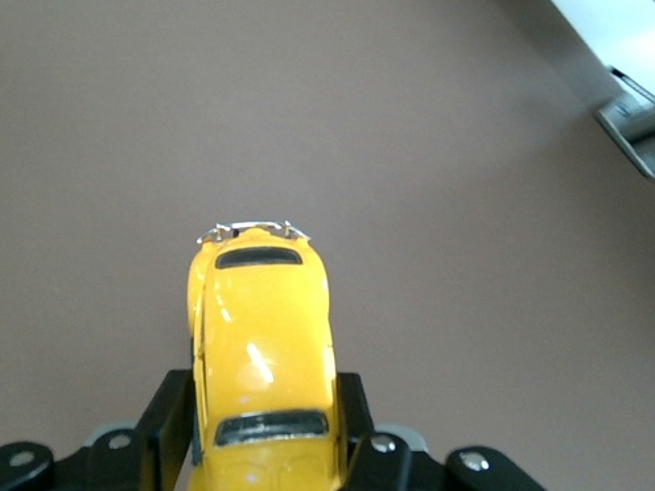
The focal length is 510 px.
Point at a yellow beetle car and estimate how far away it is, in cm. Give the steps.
Location: (266, 444)
Edges: (194, 375), (334, 375)
Span in the image = 334 - 194 = 140 px
True span ≈ 3.9 cm
Depth = focal length × true span / span in the image = 510 × 3.9 / 140 = 14.2 cm
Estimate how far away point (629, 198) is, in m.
0.497
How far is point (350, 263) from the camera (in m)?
0.463
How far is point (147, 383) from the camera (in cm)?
43.2
